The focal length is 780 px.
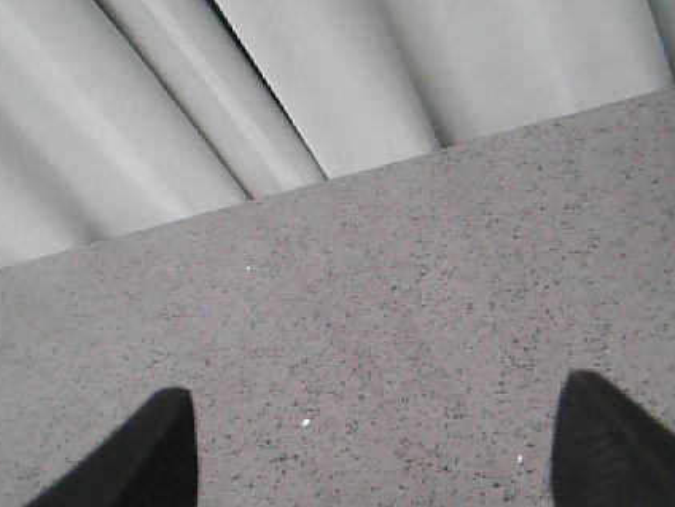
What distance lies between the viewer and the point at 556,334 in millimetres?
403

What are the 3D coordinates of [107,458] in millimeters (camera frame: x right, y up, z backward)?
(-26, -24, -93)

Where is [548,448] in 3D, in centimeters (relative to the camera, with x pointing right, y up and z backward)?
(9.7, -9.0, -36.0)

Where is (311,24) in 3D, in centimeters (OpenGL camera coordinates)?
(-1.7, 15.2, -51.7)

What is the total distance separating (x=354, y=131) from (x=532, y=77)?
0.441ft

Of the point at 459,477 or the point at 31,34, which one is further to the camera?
the point at 31,34

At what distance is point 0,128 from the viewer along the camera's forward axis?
0.664 meters

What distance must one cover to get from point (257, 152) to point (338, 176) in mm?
68

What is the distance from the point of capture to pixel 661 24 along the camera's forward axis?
0.484 meters

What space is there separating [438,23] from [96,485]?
1.590 ft

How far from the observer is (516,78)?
1.761ft

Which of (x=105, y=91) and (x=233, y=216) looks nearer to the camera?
(x=105, y=91)

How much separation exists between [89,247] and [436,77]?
36.3 cm

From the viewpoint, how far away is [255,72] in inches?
22.37

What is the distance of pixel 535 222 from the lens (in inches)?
18.51

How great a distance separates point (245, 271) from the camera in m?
0.578

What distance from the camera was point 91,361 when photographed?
1.941 ft

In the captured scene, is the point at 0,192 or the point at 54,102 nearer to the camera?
the point at 54,102

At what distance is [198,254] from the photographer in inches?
24.72

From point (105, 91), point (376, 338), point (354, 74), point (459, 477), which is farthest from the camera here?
point (105, 91)

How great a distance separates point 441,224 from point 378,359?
111 mm

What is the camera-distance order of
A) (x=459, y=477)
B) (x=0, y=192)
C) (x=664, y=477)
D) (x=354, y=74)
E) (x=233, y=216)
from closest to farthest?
(x=664, y=477) → (x=459, y=477) → (x=354, y=74) → (x=233, y=216) → (x=0, y=192)

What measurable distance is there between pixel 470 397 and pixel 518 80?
245 mm
